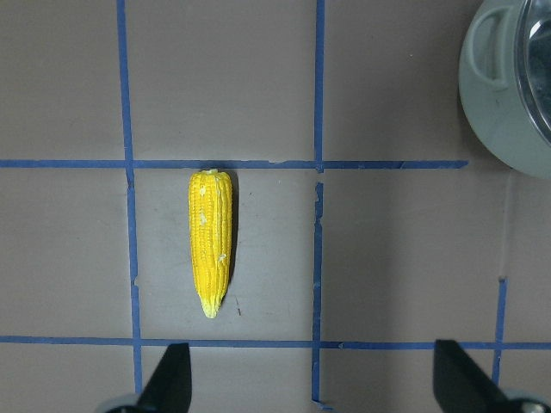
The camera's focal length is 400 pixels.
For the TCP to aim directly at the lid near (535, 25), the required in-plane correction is 22 centimeters right and 20 centimeters up.
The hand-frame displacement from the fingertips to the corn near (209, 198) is 9 centimeters left, 3 centimeters up and 30 centimeters forward.
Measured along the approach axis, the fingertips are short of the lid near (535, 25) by 23 centimeters.
